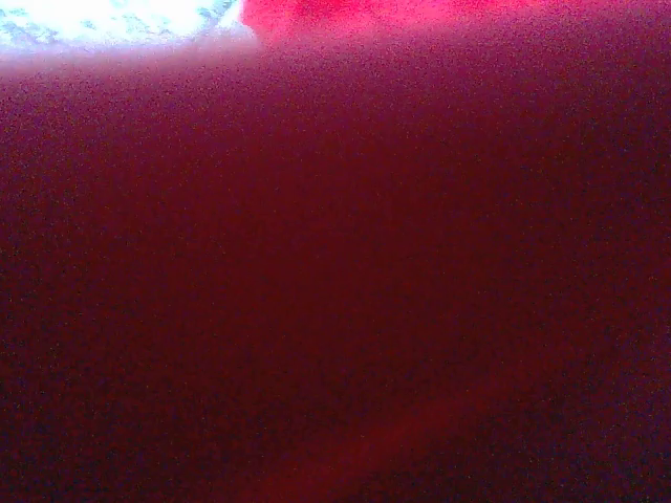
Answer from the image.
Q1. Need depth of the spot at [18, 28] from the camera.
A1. That's 301 mm.

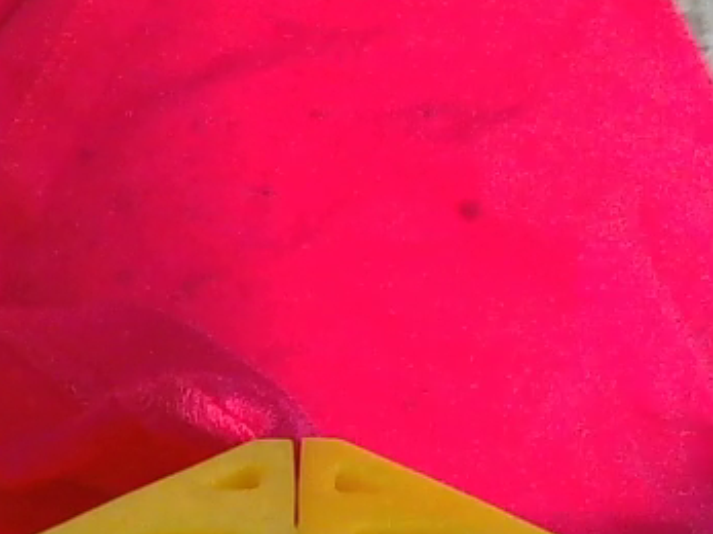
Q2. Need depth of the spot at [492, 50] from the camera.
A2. That's 312 mm.

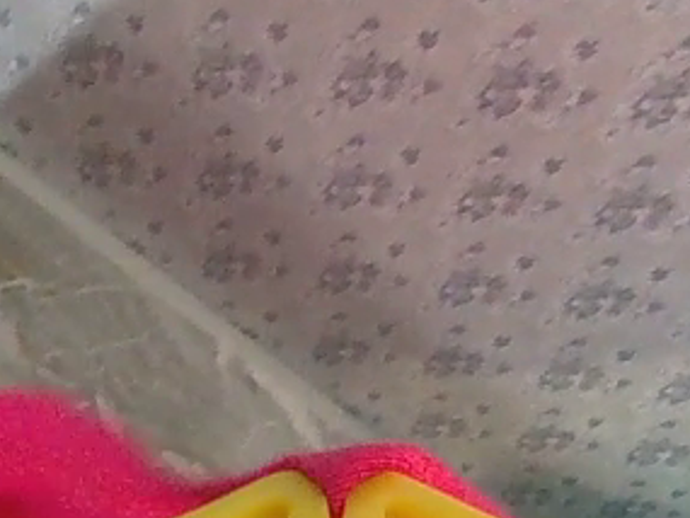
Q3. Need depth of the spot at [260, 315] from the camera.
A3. That's 731 mm.

